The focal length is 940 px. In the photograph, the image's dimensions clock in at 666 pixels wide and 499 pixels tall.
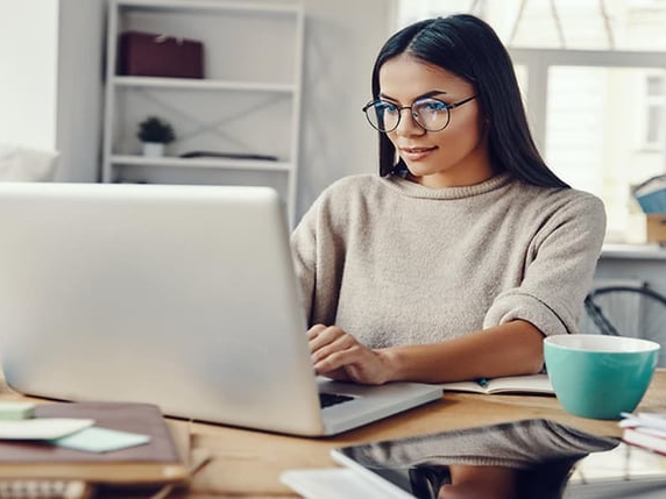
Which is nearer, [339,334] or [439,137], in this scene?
[339,334]

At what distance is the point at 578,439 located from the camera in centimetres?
89

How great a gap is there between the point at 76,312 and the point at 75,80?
10.1 feet

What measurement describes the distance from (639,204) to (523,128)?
2.74 m

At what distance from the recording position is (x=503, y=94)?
1498mm

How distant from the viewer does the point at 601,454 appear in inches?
33.0

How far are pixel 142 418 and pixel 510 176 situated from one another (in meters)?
0.95

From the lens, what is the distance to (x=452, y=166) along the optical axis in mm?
1586

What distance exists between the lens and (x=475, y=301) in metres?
1.48

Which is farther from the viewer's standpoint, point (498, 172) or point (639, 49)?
point (639, 49)

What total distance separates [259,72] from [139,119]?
0.58 meters

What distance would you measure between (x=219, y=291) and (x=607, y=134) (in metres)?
3.77

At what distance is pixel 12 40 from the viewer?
11.9 ft

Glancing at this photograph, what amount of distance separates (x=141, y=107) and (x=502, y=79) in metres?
2.97

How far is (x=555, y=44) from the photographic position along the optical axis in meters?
4.26

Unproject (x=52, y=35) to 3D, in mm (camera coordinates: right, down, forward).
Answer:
(-1074, -822, 3590)

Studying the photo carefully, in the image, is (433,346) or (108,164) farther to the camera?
(108,164)

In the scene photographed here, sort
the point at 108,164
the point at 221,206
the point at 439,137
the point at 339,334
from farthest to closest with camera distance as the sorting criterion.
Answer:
the point at 108,164 → the point at 439,137 → the point at 339,334 → the point at 221,206

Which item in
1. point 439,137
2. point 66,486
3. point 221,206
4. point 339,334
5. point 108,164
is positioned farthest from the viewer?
point 108,164

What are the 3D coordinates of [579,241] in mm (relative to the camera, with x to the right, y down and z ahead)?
(368, -12, 1399)

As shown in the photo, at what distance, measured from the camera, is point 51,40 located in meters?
3.60

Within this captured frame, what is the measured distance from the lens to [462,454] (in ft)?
2.64

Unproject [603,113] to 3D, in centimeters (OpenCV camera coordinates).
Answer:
(124, -63, 431)
